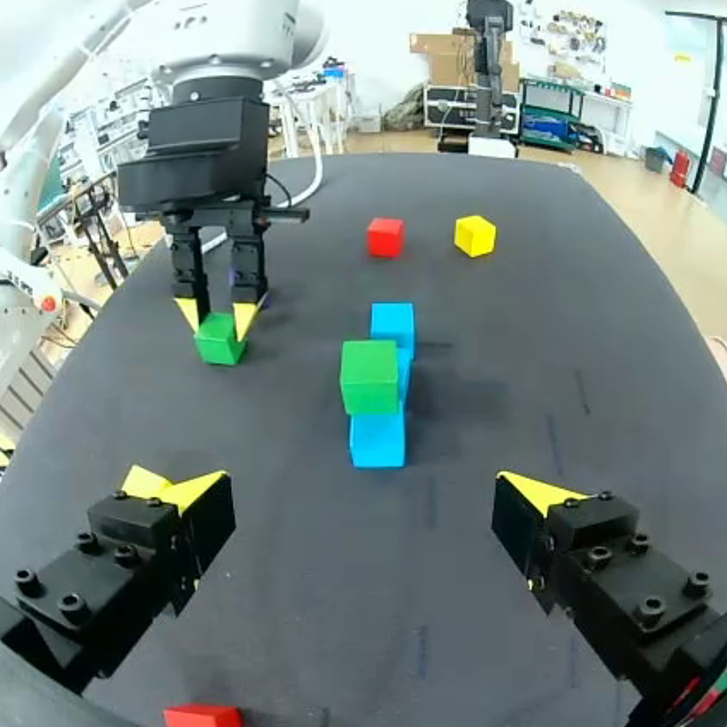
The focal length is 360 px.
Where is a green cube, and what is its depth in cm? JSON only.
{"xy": [371, 362], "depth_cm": 19.0}
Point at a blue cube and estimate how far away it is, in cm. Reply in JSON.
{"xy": [393, 319], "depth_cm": 25.5}
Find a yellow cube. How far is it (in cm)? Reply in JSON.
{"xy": [474, 239], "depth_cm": 34.5}
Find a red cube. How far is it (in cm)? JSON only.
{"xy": [386, 230], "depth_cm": 34.4}
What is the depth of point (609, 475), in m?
0.19
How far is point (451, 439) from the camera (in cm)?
22.1
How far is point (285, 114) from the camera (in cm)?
236.4
